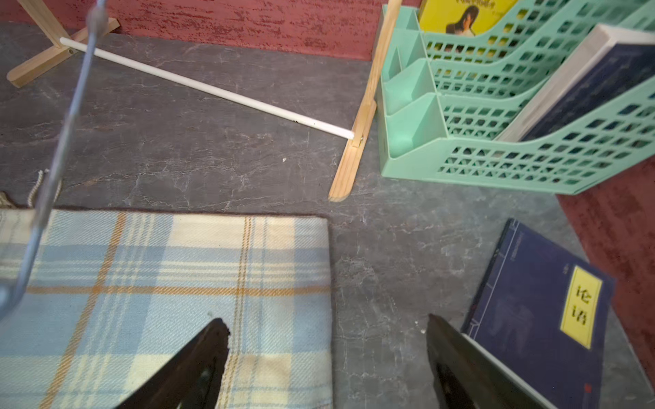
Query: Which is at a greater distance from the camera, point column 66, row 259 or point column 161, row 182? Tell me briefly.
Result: It's point column 161, row 182.
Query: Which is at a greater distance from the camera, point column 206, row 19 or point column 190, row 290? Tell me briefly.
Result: It's point column 206, row 19.
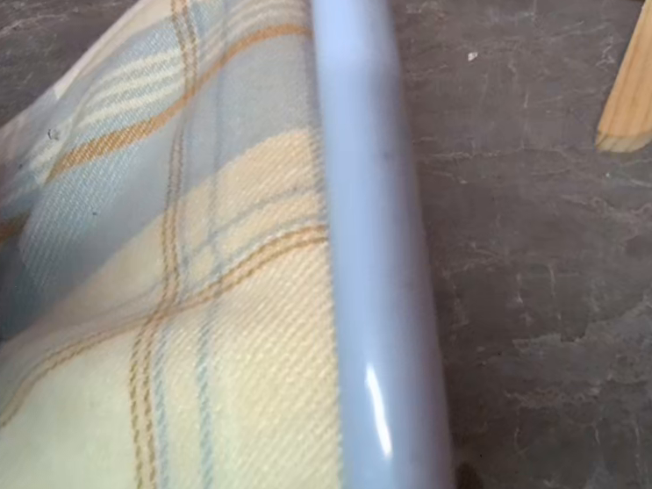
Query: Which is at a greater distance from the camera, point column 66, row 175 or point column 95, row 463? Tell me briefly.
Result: It's point column 66, row 175.
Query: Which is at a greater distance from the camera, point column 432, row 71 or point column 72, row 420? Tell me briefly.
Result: It's point column 432, row 71.
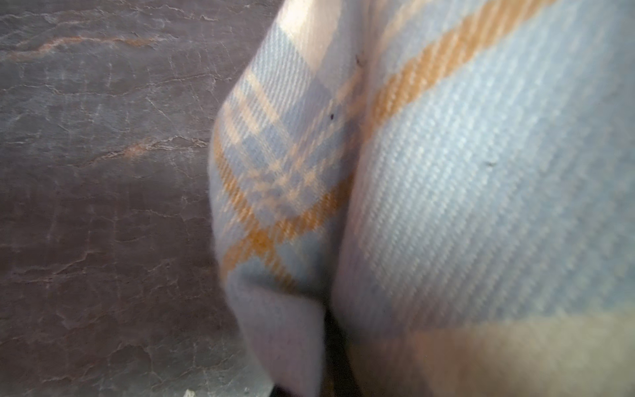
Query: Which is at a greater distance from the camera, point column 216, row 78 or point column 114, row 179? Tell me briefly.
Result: It's point column 216, row 78.
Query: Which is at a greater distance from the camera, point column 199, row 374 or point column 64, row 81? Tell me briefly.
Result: It's point column 64, row 81.
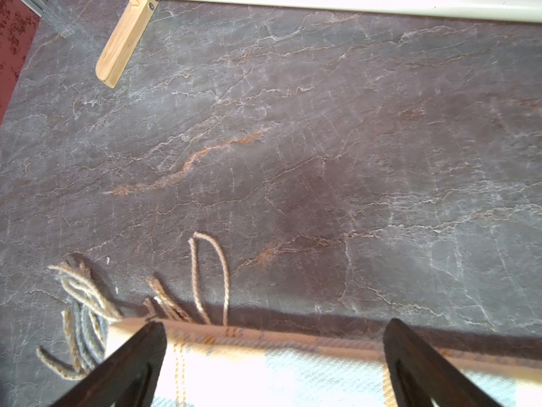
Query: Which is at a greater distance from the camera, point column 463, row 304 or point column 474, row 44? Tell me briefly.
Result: It's point column 474, row 44.
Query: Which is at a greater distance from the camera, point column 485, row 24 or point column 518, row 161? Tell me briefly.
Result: It's point column 485, row 24.
